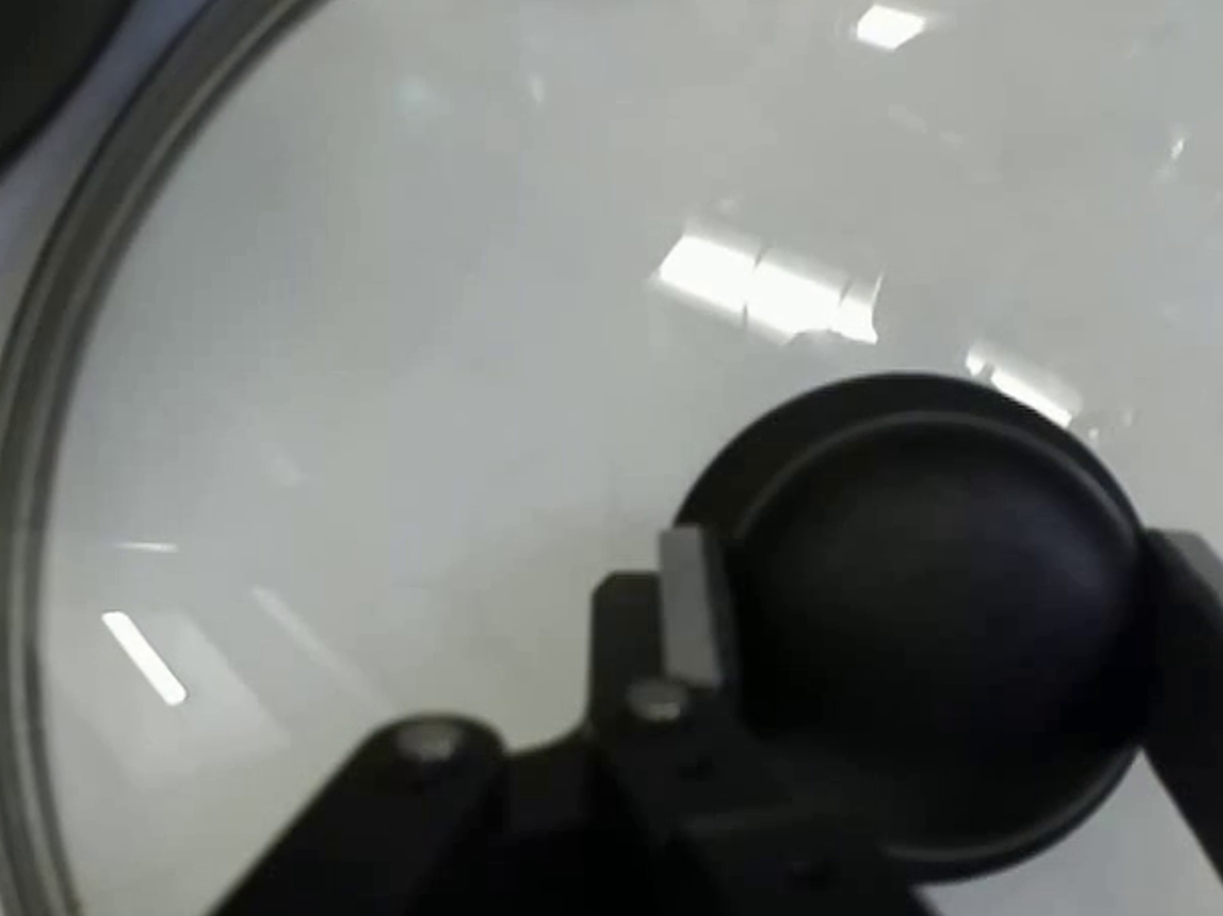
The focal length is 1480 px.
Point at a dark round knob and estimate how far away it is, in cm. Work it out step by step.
Location: (921, 521)
Endpoints: (863, 380), (1018, 856)
Size in the image = sqrt((1018 - 863)^2 + (856 - 380)^2) = 501 px
Actual size ≈ 5.5 cm
Distance from the camera = focal length * actual size / size in the image = 1480 * 5.5 / 501 = 16.2 cm
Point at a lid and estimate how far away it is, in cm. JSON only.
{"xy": [840, 57], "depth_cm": 22.1}
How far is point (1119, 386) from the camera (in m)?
0.216
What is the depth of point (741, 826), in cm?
10.2
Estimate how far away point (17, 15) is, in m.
0.183
